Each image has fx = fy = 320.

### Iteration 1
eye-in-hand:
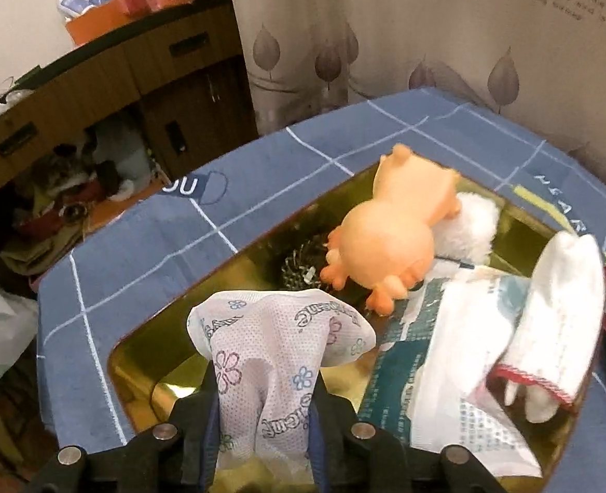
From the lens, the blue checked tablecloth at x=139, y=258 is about 23.2 centimeters away.
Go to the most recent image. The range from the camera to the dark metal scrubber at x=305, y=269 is 18.0 centimeters.
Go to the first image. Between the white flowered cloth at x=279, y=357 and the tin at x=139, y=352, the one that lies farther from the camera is the tin.

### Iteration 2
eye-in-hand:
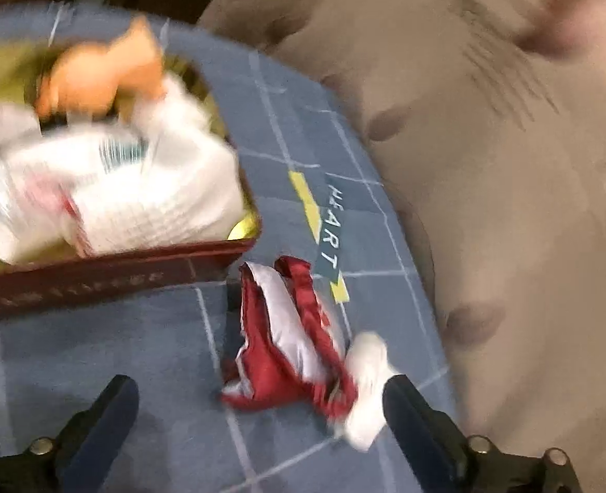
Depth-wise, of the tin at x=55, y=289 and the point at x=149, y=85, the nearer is the tin at x=55, y=289.
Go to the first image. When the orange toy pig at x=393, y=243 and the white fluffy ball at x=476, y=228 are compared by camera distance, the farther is the white fluffy ball.
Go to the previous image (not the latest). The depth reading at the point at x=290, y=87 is 59.6 centimeters.
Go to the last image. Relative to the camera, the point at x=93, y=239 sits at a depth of 11.1 centimeters.
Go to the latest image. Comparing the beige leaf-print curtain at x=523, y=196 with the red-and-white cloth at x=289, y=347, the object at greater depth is the beige leaf-print curtain.
